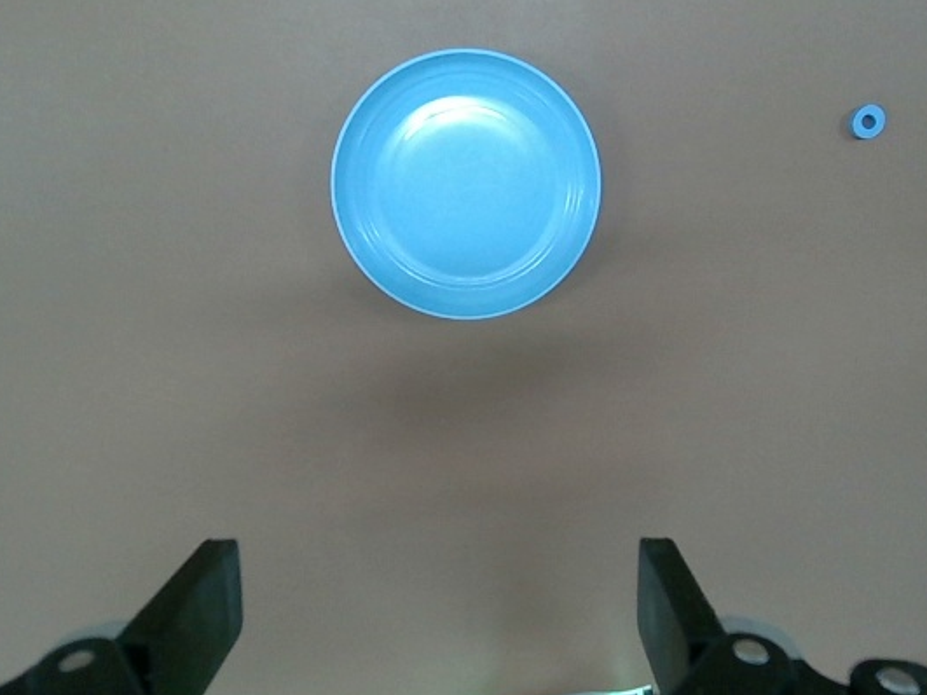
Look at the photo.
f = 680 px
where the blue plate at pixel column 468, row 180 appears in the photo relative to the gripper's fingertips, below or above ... above
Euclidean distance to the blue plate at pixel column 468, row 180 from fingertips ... 37.7 centimeters
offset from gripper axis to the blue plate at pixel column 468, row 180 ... left: 0.2 centimeters, up: 11.9 centimeters
